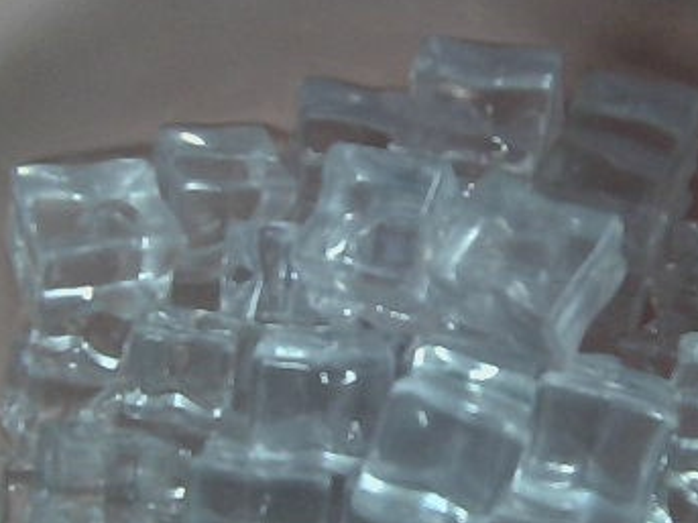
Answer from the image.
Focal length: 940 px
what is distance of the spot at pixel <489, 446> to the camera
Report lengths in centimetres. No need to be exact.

15

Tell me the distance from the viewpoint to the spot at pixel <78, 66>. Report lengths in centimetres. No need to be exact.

15

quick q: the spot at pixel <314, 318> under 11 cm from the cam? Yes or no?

No

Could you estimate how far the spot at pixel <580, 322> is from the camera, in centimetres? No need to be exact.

15

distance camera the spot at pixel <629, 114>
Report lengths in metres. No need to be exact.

0.15

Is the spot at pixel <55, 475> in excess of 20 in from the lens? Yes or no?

No

